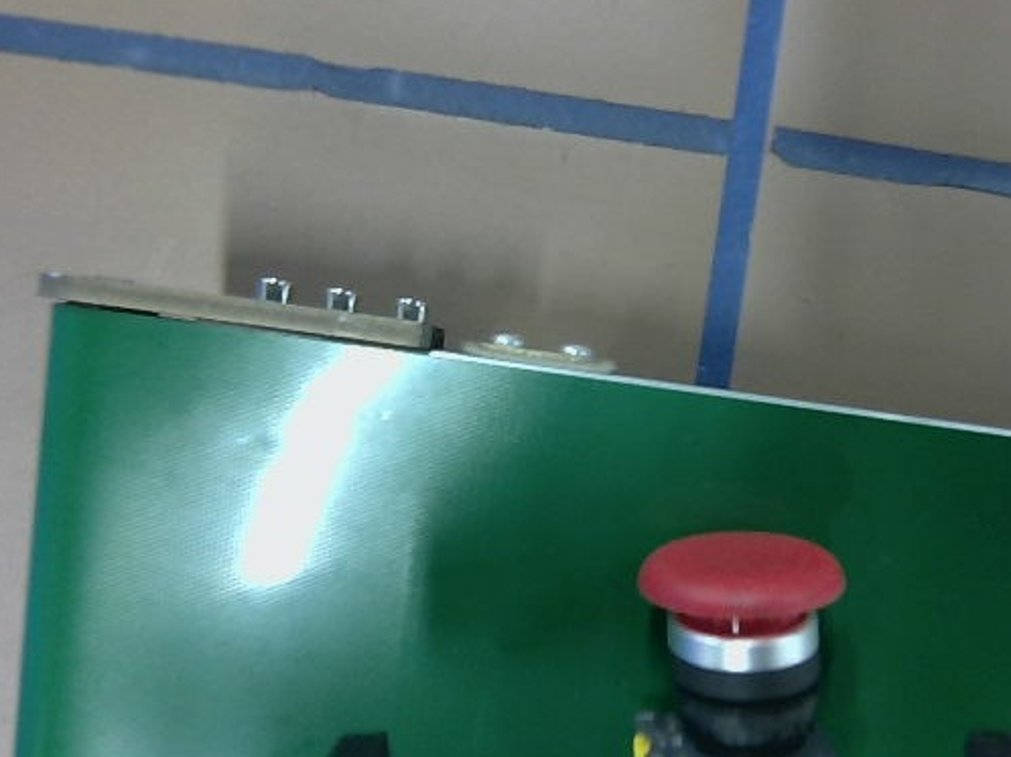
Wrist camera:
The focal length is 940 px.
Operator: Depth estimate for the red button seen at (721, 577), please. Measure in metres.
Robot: 0.191 m
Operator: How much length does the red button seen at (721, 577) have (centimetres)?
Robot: 4.3 cm
